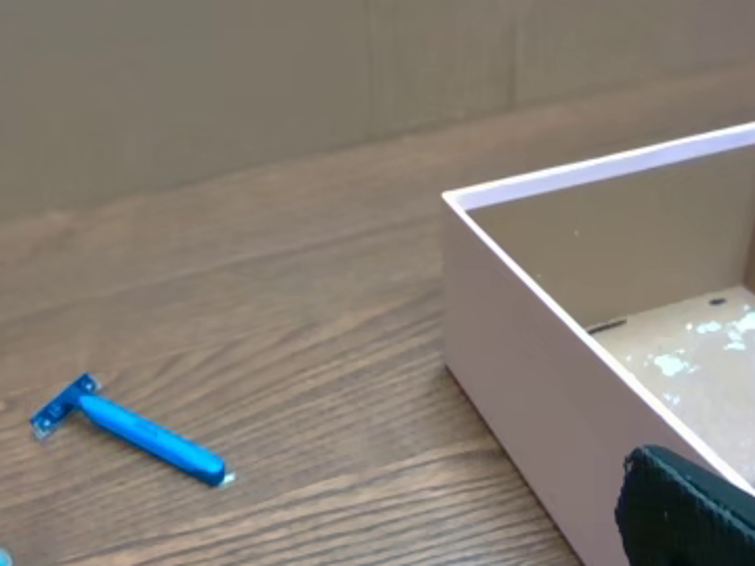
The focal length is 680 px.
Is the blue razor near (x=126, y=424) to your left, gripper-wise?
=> yes
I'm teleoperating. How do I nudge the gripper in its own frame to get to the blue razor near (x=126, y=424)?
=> 83 mm left / 162 mm down / 189 mm forward
